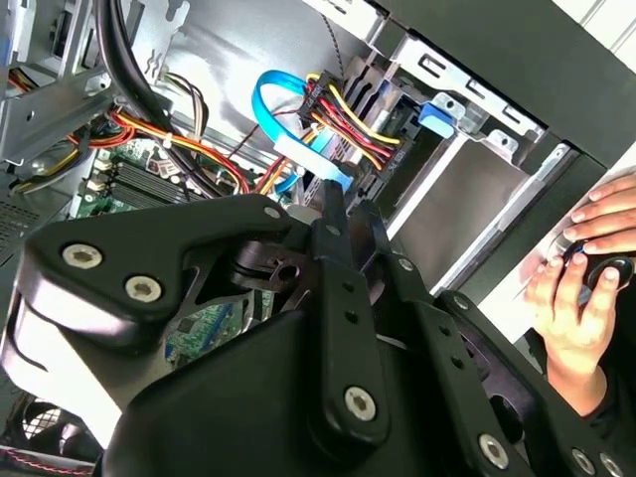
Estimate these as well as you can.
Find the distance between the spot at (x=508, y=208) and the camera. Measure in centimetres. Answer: 20.2 centimeters
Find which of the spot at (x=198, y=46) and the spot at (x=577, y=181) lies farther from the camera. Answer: the spot at (x=198, y=46)
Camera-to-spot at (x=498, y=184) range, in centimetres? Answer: 23.7 centimeters
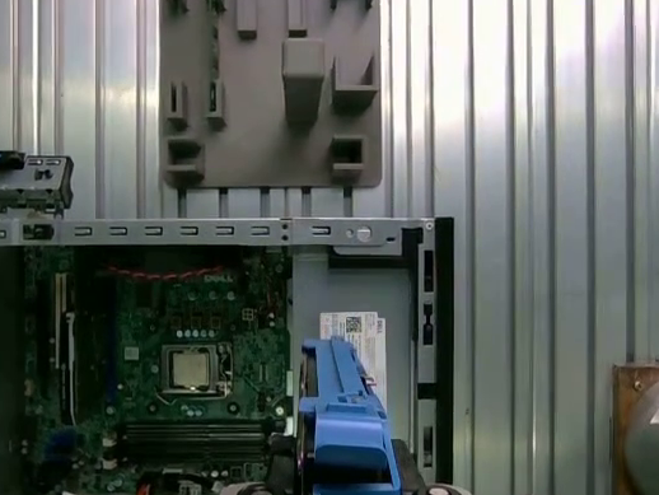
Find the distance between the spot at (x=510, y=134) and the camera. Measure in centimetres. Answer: 49.9 centimeters
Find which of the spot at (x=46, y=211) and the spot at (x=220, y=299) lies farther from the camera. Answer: the spot at (x=220, y=299)
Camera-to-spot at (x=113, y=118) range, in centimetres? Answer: 47.5 centimeters
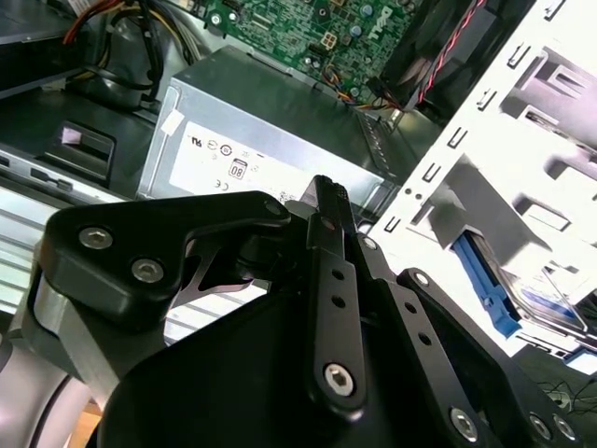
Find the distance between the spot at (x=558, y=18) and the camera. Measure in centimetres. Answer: 15.9 centimeters
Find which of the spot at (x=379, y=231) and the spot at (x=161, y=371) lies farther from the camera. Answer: the spot at (x=379, y=231)
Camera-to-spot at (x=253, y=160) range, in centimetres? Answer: 21.5 centimeters
